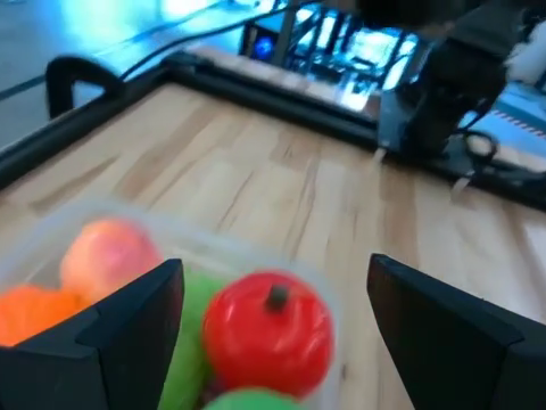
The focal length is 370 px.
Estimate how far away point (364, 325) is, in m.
0.28
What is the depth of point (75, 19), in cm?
309.5
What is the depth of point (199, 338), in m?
0.17
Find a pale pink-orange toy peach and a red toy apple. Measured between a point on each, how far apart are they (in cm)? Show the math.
Pale pink-orange toy peach: pixel (106, 256), depth ≈ 18.0 cm
Red toy apple: pixel (269, 330), depth ≈ 14.4 cm
Gap across the image ≈ 8.0 cm
Depth gap = 18.0 - 14.4 = 3.6 cm
Distance = √(gap across the image² + depth gap²) = √(8.0² + 3.6²) = 8.8 cm
